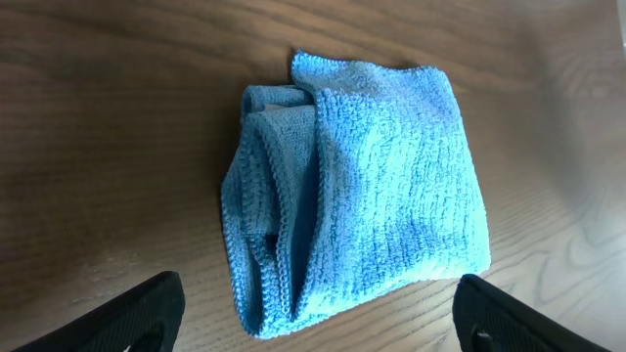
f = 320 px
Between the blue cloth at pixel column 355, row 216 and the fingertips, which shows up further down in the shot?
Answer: the fingertips
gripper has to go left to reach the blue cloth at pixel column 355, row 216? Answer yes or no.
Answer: no
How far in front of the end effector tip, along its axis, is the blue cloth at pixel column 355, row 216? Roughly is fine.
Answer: about 5 centimeters
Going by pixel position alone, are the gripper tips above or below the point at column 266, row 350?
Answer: above
